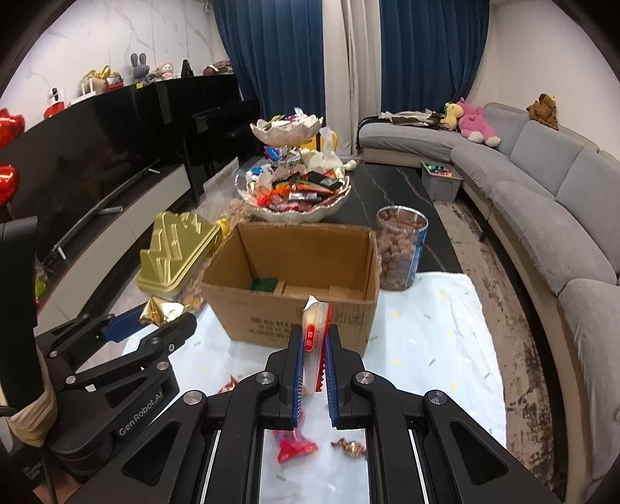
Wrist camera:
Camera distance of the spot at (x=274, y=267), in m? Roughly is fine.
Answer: The spot at (x=274, y=267) sits 0.45 m from the camera.
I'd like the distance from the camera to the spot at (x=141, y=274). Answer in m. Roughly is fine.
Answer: From the lens, the spot at (x=141, y=274) is about 0.38 m away.
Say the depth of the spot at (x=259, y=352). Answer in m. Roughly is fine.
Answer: The distance from the camera to the spot at (x=259, y=352) comes out to 0.38 m.
